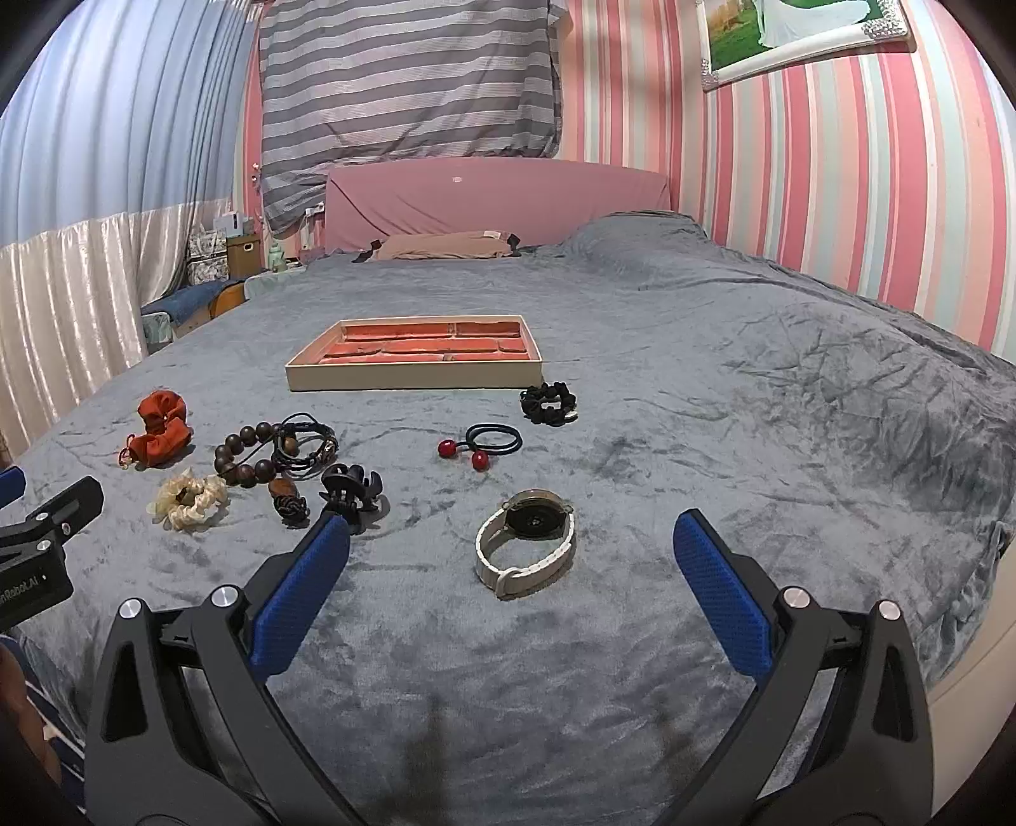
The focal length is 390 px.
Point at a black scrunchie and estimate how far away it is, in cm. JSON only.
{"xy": [534, 397], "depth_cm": 43.8}
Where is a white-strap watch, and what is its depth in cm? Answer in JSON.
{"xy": [534, 514], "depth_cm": 26.7}
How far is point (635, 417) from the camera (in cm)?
42.4
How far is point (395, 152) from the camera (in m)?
1.832
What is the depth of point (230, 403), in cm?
43.4
